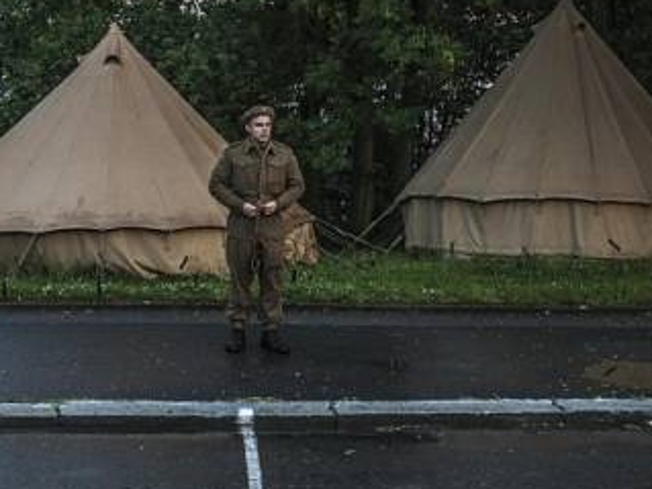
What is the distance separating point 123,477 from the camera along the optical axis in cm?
749

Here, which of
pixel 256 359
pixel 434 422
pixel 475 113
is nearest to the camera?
pixel 434 422

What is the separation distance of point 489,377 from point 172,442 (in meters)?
2.85

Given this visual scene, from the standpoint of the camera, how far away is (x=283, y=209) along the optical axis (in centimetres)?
1095

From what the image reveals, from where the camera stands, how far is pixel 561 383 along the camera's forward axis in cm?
1014

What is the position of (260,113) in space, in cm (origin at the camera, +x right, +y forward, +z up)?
(-53, 1111, 105)

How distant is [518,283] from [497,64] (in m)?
11.4

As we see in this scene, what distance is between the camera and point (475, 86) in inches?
1034

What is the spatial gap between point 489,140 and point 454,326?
6.95m

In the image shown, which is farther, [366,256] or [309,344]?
[366,256]

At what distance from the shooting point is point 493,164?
18935 millimetres

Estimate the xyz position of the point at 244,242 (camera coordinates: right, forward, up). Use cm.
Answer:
(-65, 1101, 2)

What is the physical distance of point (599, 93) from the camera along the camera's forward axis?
19.4 m

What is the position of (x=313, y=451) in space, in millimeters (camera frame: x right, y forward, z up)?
(-77, 8258, -1216)

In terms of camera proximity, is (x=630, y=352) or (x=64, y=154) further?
(x=64, y=154)

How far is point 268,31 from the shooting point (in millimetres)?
22256

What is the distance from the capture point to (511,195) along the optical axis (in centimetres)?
1843

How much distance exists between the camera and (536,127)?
19.2 meters

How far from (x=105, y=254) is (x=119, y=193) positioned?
764 mm

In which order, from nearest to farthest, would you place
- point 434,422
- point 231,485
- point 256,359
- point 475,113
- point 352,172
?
point 231,485
point 434,422
point 256,359
point 475,113
point 352,172

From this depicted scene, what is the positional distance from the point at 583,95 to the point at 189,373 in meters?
10.6

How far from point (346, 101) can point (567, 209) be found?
419 centimetres

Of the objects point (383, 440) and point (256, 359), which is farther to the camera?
point (256, 359)
